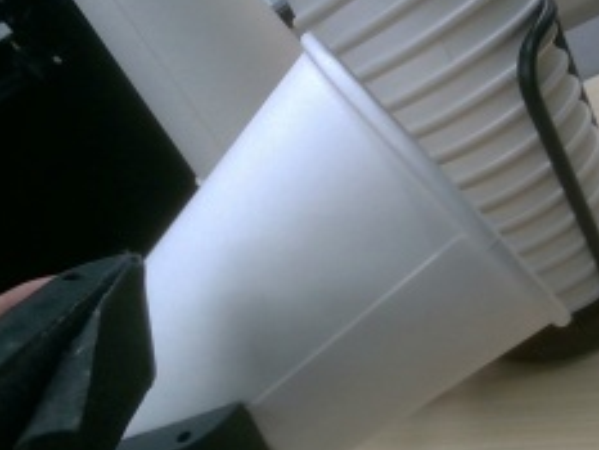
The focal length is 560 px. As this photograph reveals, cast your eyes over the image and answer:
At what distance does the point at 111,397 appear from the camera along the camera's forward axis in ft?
0.25

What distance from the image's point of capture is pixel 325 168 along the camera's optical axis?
0.10m

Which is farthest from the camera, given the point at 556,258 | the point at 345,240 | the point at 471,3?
the point at 556,258

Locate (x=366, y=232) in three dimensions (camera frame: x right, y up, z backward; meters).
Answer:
(0.012, -0.001, -0.096)

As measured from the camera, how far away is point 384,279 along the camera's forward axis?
0.10 m

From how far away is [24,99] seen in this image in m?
1.46

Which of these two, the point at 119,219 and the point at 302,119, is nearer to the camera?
the point at 302,119

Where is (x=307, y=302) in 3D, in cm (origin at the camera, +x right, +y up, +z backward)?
(0.2, -1.4, -10.2)

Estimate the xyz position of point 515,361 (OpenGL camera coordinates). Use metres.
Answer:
(0.101, -0.064, -0.250)

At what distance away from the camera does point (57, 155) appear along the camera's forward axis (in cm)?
150.1

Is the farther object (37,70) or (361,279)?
(37,70)

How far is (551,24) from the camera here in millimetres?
187

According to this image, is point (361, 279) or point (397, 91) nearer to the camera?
point (361, 279)

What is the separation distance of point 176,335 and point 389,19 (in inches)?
5.06

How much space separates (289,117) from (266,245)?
2.6 centimetres

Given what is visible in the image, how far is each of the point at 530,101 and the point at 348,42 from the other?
6.8cm

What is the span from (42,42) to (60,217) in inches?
17.22

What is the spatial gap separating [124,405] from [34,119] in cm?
155.6

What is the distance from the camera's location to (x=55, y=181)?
1494 mm

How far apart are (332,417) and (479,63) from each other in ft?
0.44

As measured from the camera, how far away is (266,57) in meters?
0.24

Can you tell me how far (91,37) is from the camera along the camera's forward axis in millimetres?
1513

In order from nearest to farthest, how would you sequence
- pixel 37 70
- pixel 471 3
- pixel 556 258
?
pixel 471 3 → pixel 556 258 → pixel 37 70
